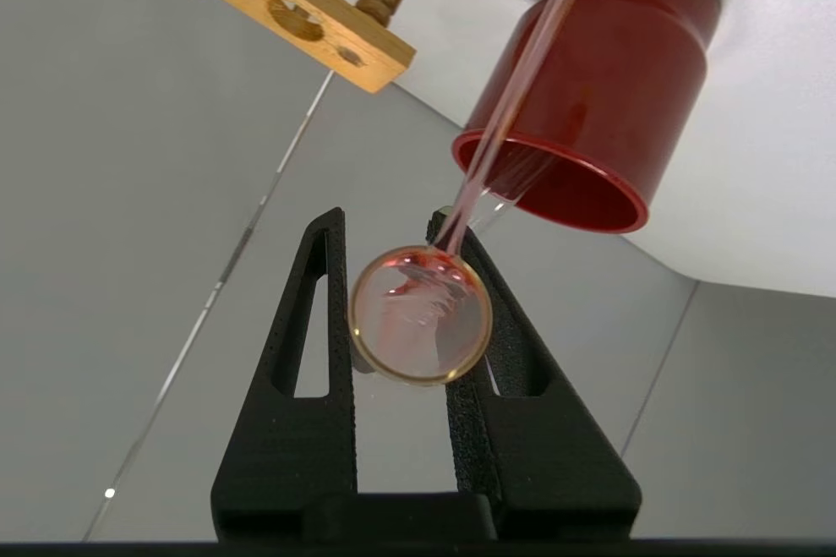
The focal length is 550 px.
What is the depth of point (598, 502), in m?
0.065
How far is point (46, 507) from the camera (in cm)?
38.0
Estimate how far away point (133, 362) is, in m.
0.387
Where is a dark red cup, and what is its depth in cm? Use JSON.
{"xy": [587, 101], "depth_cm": 19.3}
